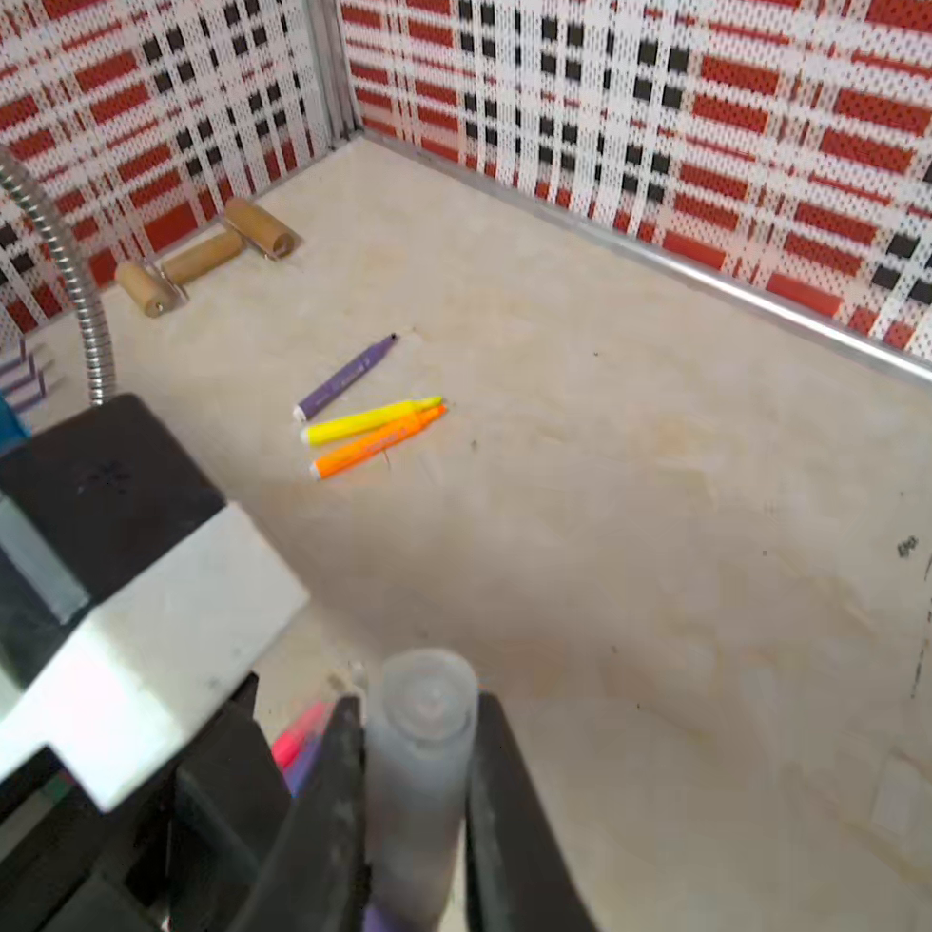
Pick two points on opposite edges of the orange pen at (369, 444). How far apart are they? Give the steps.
Physical span ≈ 12.5 cm
Edges: (313, 472), (447, 407)
Apparent span = √((447 − 313)² + (472 − 407)²) = 149 px
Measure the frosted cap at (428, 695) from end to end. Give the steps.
Physical span ≈ 1.3 cm
Edges: (378, 695), (476, 695)
Apparent span = 476 − 378 = 98 px
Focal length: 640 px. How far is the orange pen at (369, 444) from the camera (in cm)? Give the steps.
Distance = focal length × physical span / apparent span = 640 × 12.5 / 149 = 53.7 cm
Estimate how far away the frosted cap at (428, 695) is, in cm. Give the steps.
Distance = focal length × physical span / apparent span = 640 × 1.3 / 98 = 8.5 cm
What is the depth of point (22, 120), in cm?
64.1
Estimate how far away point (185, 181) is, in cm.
80.5
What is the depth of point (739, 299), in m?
0.63
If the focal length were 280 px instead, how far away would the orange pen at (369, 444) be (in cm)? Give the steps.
Distance = focal length × physical span / apparent span = 280 × 12.5 / 149 = 23.5 cm
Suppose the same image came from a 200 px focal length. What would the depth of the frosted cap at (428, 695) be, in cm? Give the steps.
Distance = focal length × physical span / apparent span = 200 × 1.3 / 98 = 2.7 cm
